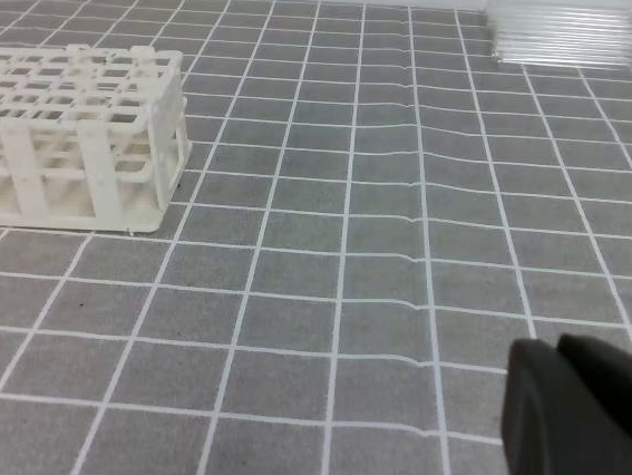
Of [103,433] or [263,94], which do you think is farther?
[263,94]

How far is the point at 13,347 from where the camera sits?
11.96 inches

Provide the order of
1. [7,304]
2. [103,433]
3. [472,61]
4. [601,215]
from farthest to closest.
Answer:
[472,61] → [601,215] → [7,304] → [103,433]

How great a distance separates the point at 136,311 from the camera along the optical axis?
0.324 metres

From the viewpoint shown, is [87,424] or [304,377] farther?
[304,377]

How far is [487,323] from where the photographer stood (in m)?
0.328

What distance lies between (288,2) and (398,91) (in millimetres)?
222

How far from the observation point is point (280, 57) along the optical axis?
58.3cm

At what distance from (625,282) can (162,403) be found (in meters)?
0.242

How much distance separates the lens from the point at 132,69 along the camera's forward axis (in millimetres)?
391

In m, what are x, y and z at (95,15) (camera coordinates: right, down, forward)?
(-0.210, -0.212, 0.648)

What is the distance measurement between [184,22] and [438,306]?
1.396 ft

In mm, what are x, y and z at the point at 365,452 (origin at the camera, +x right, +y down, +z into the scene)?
(19, 84, 265)

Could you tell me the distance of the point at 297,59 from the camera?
1.901 ft

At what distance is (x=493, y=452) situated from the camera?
0.879 ft

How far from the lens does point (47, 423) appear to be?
271 mm

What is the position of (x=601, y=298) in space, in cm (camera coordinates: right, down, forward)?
(14.3, 3.1, 34.7)

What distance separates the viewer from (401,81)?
1.809 ft

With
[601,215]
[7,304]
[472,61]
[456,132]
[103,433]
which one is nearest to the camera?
[103,433]

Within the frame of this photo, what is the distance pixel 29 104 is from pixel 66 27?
0.299 metres

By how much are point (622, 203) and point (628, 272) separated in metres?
0.070

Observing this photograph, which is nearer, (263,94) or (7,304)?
(7,304)

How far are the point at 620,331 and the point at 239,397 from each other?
183mm
